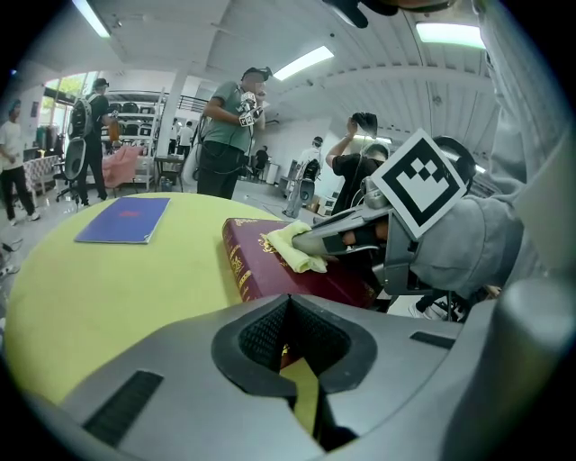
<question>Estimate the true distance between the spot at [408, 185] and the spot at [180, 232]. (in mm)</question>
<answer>318mm</answer>
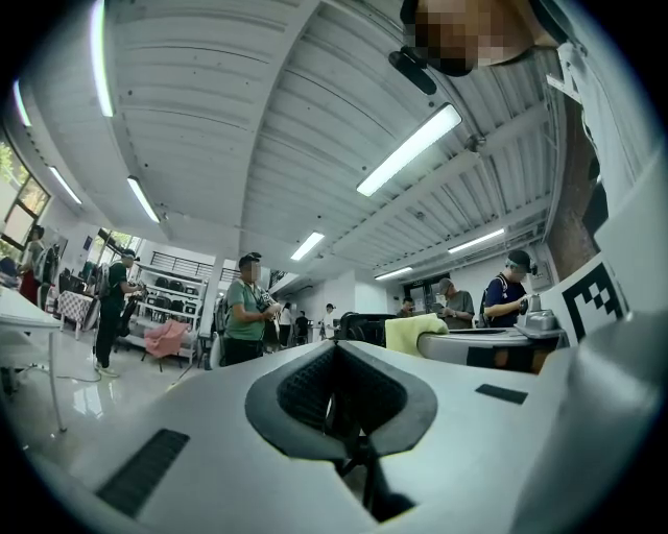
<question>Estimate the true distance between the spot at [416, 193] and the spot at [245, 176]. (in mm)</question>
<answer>2351mm</answer>
